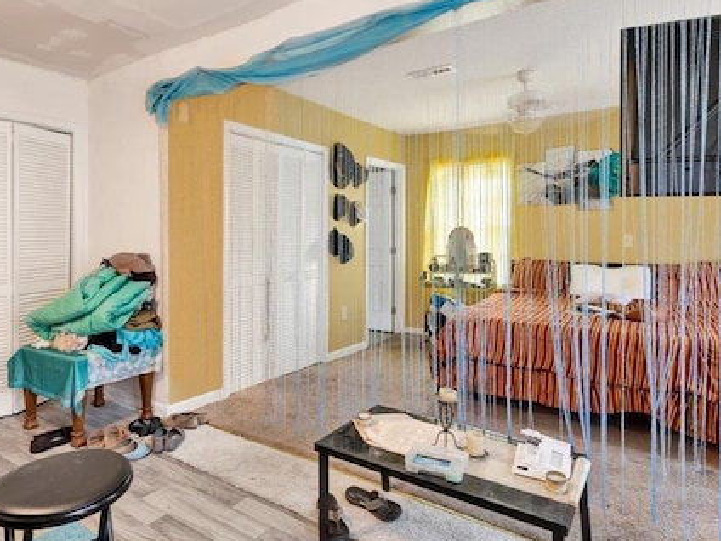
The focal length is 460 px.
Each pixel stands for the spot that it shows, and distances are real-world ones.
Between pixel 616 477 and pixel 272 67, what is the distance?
106 inches

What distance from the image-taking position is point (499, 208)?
79.3 inches

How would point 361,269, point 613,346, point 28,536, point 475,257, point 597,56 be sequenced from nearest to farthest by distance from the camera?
point 28,536 < point 597,56 < point 475,257 < point 613,346 < point 361,269

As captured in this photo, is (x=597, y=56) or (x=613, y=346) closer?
(x=597, y=56)

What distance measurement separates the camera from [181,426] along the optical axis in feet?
9.49

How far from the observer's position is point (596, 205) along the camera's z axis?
1.85m

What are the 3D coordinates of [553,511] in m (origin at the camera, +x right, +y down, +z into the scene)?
(0.58, 0.72, 1.48)

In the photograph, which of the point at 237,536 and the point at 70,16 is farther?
the point at 70,16

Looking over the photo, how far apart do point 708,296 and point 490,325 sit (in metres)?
0.88

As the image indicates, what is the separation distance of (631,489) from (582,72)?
6.32ft

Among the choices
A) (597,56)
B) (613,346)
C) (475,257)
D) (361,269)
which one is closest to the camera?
(597,56)

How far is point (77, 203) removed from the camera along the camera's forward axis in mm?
3352

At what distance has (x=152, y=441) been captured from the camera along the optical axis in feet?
8.60

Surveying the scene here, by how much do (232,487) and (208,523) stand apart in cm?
28

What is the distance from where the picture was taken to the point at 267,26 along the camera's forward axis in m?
2.45

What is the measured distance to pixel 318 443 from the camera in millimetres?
1879

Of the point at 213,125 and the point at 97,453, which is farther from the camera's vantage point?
the point at 213,125

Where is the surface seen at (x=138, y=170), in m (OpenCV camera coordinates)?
(-1.56, -0.70, 3.07)

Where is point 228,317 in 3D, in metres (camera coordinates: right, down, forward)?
(-0.98, 0.33, 3.33)

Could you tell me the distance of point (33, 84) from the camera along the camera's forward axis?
9.96ft

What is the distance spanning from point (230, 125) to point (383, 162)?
1.35 m

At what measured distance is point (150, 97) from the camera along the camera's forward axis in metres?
2.90

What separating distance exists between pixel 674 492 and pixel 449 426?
113cm
